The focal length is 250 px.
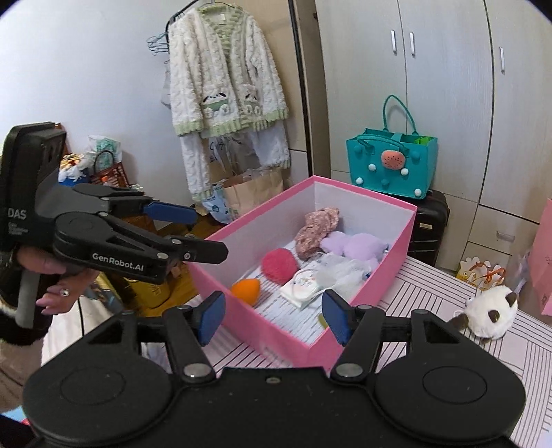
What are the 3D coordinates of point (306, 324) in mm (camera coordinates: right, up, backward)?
(46, -117, -334)

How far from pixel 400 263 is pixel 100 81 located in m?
1.64

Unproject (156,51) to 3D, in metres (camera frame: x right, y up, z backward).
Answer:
(-0.642, 1.035, -1.033)

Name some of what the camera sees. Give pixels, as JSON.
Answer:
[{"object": "white plush toy", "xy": [490, 315]}]

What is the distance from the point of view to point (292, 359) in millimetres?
230

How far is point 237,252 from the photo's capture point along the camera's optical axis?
15.23 inches

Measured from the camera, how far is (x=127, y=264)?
0.14 meters

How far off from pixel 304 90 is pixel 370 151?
32.3 centimetres

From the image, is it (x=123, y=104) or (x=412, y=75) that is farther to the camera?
(x=123, y=104)

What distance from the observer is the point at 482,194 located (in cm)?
76.1

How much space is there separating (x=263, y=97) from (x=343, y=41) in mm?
476

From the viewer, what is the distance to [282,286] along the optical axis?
0.37m

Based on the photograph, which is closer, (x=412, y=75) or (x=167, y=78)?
(x=412, y=75)

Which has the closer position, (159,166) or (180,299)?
(180,299)

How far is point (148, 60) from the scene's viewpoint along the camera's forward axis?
45.36 inches

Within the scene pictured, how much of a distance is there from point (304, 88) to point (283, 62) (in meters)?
0.45

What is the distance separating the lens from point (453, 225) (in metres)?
0.92

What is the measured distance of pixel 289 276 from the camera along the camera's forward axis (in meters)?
0.39
